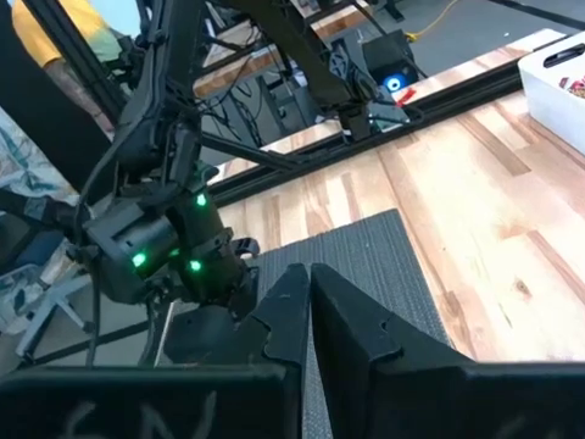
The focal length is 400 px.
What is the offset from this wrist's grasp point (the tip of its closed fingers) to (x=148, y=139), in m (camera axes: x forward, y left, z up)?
(0.237, 0.135, 0.088)

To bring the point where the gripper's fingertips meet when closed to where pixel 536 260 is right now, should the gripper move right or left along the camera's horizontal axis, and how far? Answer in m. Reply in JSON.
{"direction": "right", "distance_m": 0.245}

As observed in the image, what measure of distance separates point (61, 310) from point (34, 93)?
5.341 feet

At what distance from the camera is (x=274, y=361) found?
0.192 feet

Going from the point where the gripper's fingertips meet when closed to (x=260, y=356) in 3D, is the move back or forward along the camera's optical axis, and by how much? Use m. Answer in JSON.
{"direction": "back", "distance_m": 0.050}

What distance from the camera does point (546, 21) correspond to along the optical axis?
8.789 feet

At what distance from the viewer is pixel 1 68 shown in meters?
2.665

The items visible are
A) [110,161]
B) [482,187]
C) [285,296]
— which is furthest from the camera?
[482,187]

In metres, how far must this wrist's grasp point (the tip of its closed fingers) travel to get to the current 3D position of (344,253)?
0.434

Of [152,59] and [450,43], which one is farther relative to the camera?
[450,43]

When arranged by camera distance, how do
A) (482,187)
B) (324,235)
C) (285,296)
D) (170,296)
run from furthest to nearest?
(324,235), (482,187), (170,296), (285,296)

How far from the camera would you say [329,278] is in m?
0.094

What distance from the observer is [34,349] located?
84.37 inches

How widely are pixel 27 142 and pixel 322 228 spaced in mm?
3146

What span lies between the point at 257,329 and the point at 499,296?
39.8cm

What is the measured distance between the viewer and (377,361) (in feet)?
0.200

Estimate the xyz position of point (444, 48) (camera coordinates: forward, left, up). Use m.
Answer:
(3.032, -1.152, 1.303)

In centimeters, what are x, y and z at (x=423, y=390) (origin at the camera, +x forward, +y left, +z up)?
(4.7, -1.5, -2.0)

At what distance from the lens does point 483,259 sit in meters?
0.443

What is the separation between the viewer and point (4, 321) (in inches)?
91.83

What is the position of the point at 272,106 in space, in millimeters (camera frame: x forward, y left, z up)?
(2912, 150, 830)

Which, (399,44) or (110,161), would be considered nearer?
(110,161)

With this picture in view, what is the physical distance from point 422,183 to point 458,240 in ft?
0.435

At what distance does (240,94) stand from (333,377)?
257.8 centimetres

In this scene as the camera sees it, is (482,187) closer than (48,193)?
Yes

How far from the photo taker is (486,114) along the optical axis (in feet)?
2.117

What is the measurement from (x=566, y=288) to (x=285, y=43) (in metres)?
0.442
